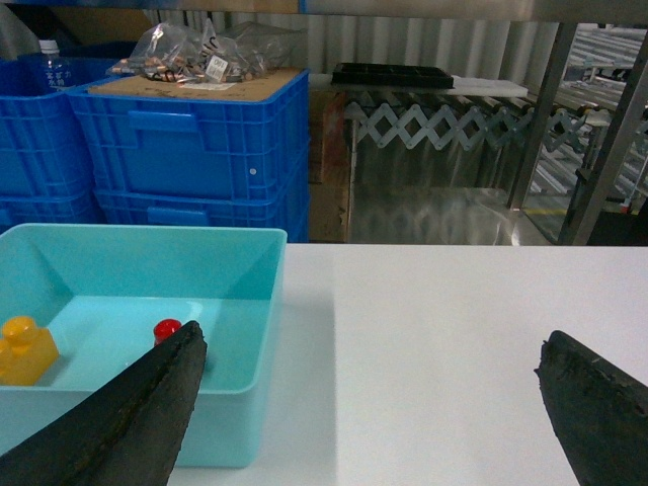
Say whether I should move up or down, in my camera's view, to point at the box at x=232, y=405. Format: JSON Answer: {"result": "down"}
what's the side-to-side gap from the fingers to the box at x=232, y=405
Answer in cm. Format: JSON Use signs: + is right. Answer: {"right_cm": -7.7}
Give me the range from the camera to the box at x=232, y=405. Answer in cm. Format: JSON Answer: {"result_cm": 27.9}
